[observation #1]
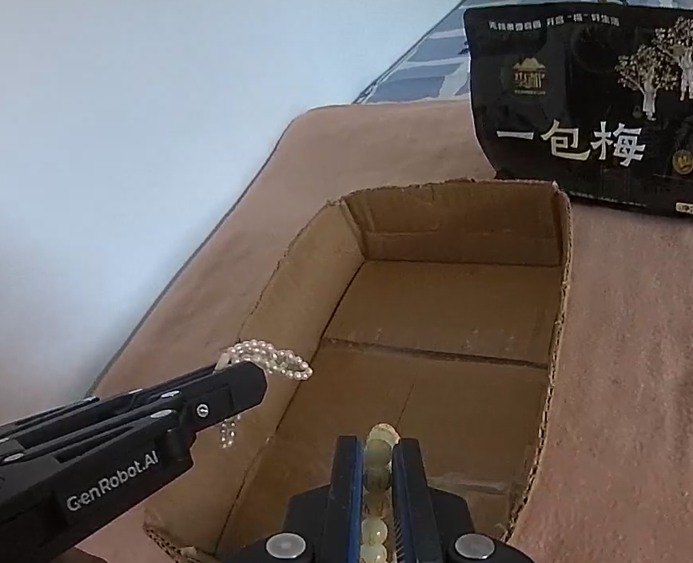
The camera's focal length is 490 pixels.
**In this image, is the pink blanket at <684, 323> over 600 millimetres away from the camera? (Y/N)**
N

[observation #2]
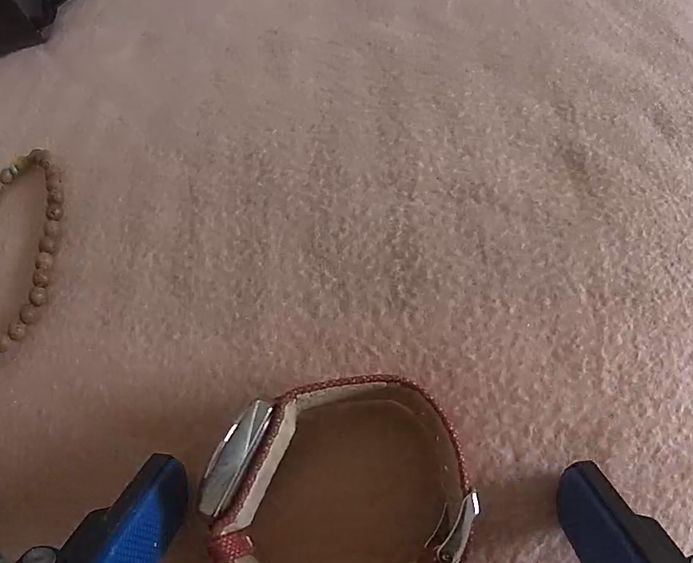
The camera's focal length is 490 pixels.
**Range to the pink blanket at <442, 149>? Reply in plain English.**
It's roughly 154 millimetres from the lens.

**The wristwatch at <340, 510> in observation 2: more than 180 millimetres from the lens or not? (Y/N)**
N

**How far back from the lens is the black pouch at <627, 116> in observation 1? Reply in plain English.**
About 281 millimetres from the camera.

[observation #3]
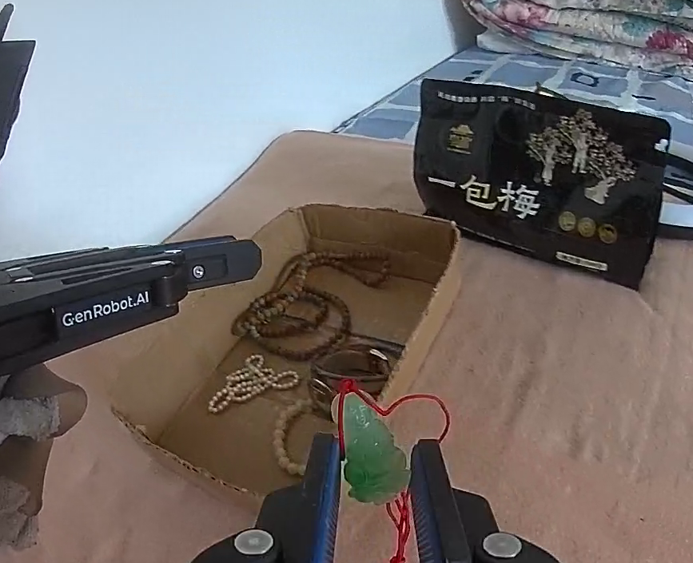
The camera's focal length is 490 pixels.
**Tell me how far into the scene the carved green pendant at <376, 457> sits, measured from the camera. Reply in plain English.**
The camera is 116 millimetres from the carved green pendant at <376, 457>.

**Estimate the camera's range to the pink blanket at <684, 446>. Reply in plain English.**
Somewhere near 256 millimetres.

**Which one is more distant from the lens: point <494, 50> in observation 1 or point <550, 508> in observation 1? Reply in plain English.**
I'd go with point <494, 50> in observation 1.

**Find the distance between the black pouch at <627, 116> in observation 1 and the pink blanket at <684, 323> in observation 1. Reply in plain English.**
Estimated: 144 millimetres.

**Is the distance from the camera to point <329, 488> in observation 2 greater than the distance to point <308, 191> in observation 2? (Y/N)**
N

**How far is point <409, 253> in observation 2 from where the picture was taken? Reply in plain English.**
136 millimetres, roughly.

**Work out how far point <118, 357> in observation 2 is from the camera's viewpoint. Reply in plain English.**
It's about 128 millimetres away.

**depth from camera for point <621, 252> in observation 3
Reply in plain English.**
I'd estimate 365 millimetres.

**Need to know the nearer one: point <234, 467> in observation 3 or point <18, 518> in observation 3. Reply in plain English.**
Point <18, 518> in observation 3, I think.

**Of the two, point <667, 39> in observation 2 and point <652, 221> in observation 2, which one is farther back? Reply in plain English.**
The more distant is point <667, 39> in observation 2.

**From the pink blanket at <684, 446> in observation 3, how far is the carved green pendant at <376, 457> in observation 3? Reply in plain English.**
Approximately 265 millimetres.

